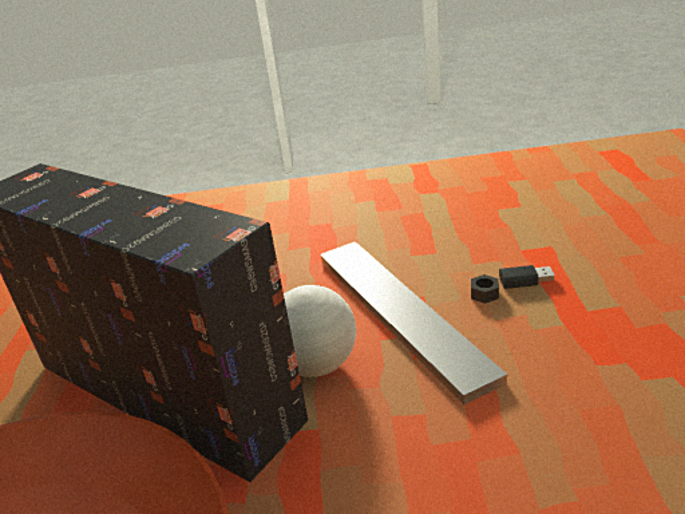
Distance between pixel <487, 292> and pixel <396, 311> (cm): 6.5 centimeters
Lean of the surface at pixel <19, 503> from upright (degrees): 90 degrees
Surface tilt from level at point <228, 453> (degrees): 90 degrees
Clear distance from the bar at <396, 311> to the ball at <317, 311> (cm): 3.2 centimeters
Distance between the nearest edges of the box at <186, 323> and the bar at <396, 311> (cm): 8.2 centimeters
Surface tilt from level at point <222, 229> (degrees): 0 degrees
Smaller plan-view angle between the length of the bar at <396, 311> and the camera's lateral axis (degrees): 63 degrees
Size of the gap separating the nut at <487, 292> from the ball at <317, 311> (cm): 9.5 centimeters
